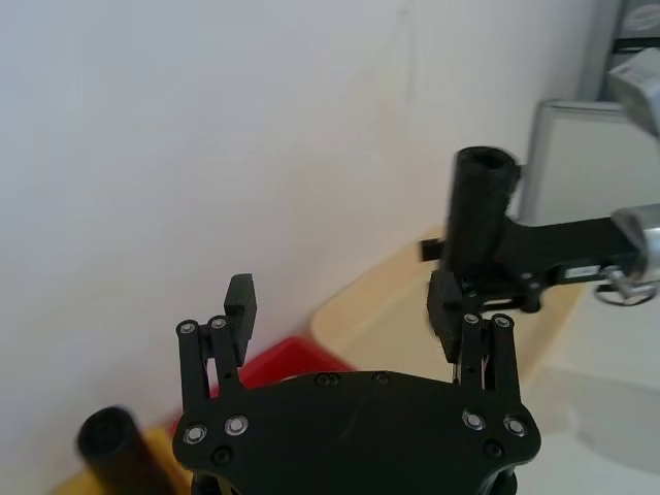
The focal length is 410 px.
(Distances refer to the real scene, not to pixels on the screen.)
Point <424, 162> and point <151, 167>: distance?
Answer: 44.5 centimetres
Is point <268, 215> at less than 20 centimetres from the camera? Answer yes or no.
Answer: No
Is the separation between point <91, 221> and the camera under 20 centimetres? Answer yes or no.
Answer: No
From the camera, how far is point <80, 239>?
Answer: 30.1 centimetres
